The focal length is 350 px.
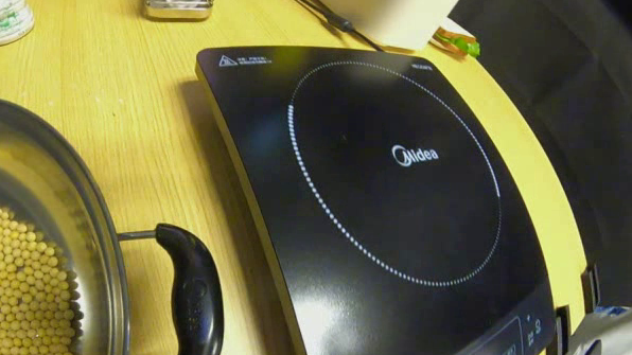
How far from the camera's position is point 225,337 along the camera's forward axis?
0.597ft

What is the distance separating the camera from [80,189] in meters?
0.132

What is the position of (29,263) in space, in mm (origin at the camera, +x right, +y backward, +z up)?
(-170, -144, -56)

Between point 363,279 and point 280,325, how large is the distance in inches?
2.65

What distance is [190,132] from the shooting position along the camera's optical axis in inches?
9.85

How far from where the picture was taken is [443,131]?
28.4cm

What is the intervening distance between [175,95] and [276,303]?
0.205 metres

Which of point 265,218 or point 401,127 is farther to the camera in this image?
point 401,127

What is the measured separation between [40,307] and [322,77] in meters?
0.269

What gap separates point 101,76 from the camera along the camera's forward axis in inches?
9.83

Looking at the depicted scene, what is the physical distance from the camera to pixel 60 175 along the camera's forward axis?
5.45 inches

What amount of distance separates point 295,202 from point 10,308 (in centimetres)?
19.0

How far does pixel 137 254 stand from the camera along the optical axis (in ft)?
0.603

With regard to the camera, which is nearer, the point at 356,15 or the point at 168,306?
the point at 168,306

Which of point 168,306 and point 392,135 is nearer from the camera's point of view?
point 168,306

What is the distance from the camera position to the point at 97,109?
0.756 feet

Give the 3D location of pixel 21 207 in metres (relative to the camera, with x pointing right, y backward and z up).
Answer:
(-0.181, -0.153, -0.015)
